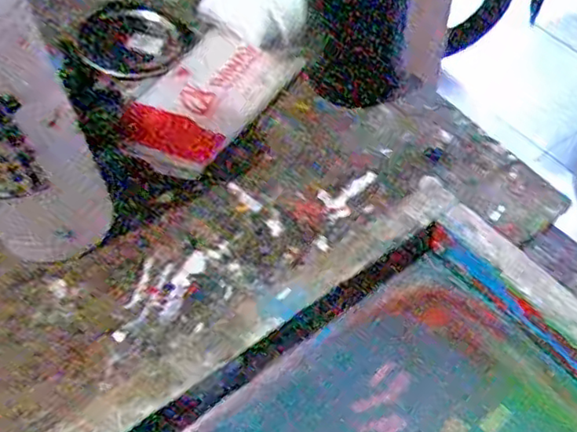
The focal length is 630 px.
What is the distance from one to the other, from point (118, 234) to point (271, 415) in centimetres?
20.0

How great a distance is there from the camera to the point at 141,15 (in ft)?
2.29

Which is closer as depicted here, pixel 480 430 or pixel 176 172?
pixel 480 430

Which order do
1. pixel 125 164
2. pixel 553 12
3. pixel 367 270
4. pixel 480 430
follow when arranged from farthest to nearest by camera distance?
1. pixel 553 12
2. pixel 125 164
3. pixel 367 270
4. pixel 480 430

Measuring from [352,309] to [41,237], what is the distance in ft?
0.79

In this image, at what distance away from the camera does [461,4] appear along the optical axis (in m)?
1.56

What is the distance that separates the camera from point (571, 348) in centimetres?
41.4

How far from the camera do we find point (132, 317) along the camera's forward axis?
1.597 ft

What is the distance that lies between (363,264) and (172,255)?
15.5 centimetres

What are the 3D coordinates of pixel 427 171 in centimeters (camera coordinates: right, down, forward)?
(13.1, -4.0, 57.3)

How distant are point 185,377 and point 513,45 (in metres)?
1.51

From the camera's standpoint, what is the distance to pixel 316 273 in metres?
0.47

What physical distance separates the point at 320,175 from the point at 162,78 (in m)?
0.18

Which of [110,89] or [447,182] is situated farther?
[110,89]

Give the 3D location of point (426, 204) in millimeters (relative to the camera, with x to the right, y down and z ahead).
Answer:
(113, -9, 497)

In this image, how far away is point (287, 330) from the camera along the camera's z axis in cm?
44.3

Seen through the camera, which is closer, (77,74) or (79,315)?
(79,315)

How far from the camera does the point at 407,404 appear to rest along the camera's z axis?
427mm

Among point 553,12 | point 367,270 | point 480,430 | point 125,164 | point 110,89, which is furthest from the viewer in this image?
point 553,12

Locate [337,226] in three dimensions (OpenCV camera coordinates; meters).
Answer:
(0.045, 0.011, 0.533)

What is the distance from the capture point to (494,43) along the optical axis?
5.325 ft

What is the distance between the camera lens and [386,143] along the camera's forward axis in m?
0.60

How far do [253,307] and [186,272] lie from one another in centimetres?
9.0
